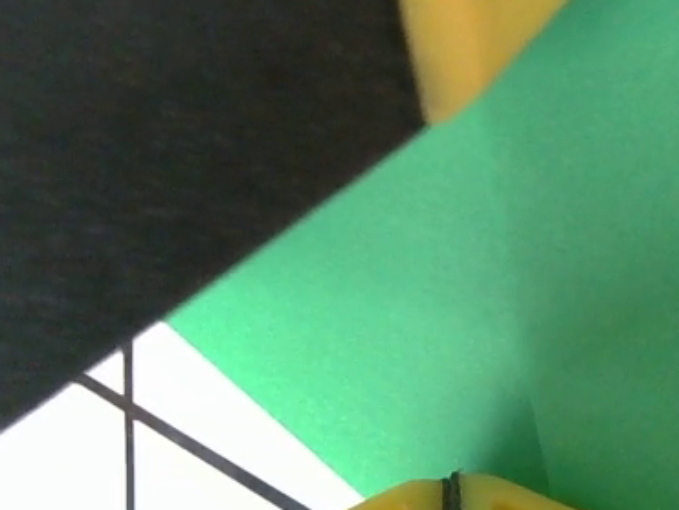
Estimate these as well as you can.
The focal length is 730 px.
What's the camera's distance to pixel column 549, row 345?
3.6 in
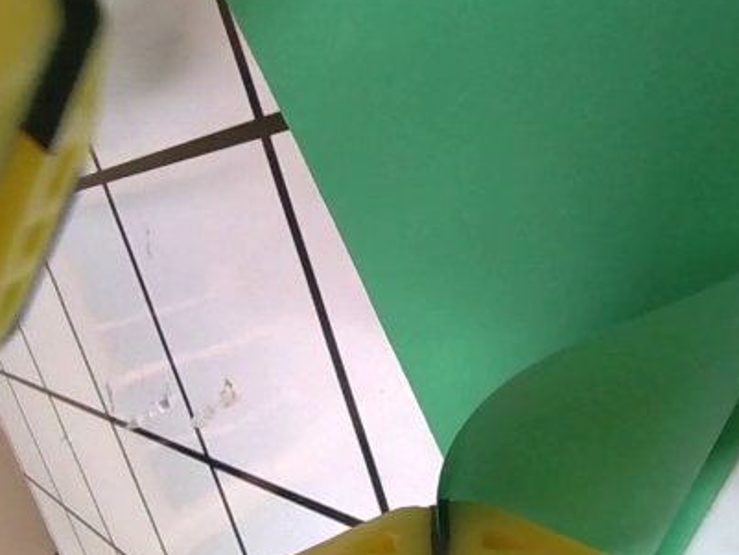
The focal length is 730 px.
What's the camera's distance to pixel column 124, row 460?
13.4 in
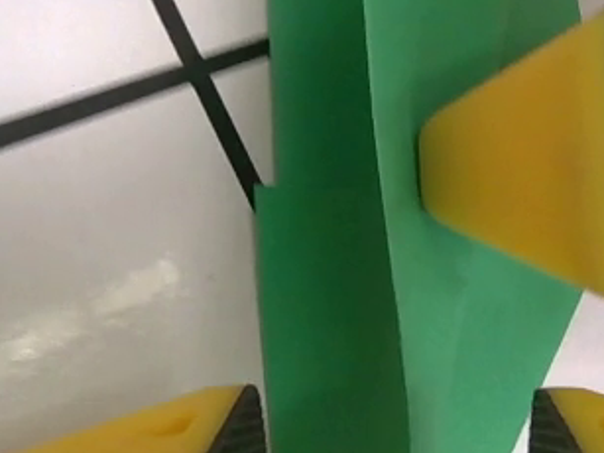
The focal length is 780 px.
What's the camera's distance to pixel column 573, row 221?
3.6 in
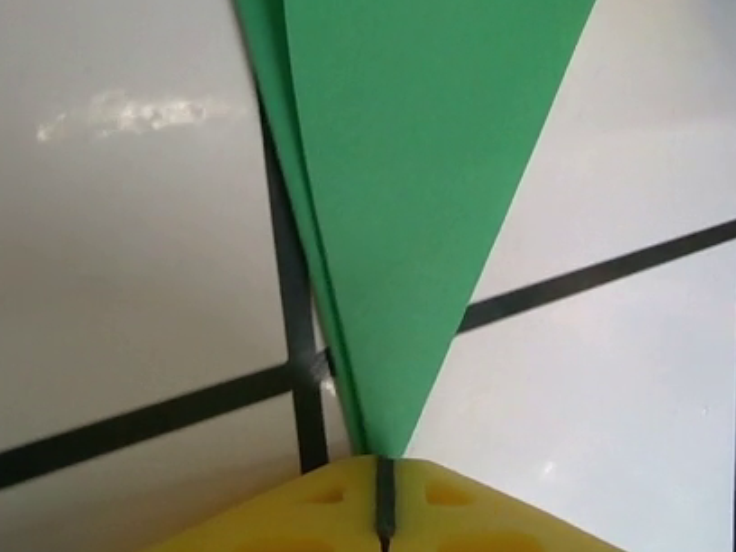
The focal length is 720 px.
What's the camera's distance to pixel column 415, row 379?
3.8 in
